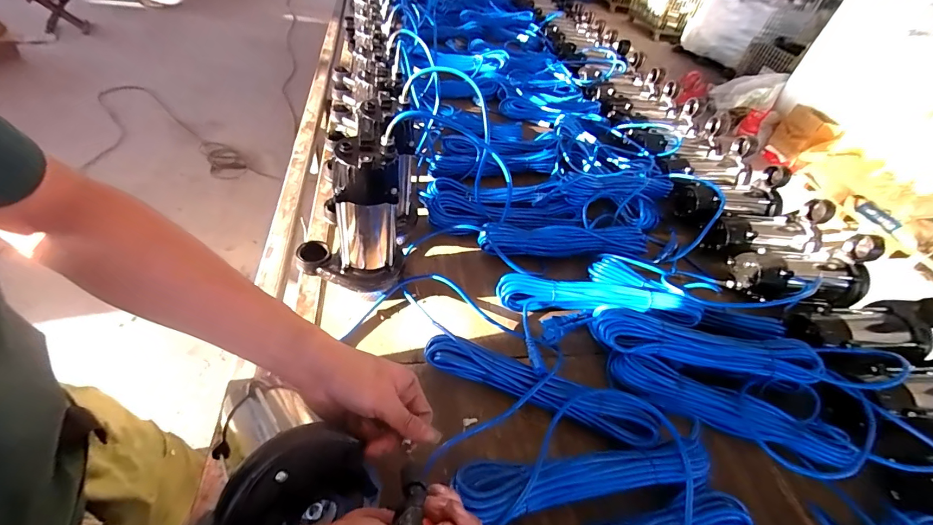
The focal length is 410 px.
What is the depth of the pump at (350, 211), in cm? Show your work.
Endpoints: (349, 137), (349, 289)
Actual size: about 23.7 cm
Apparent size = 289 - 137 = 152 px
Distance from the camera = focal length * actual size / apparent size = 410 * 23.7 / 152 = 63.9 cm
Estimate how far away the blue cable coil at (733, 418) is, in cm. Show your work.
Endpoints: (607, 363), (855, 459)
Actual size: about 39.7 cm
Apparent size = sqrt((855 - 607)^2 + (459 - 363)^2) = 266 px
Distance from the camera = focal length * actual size / apparent size = 410 * 39.7 / 266 = 61.2 cm
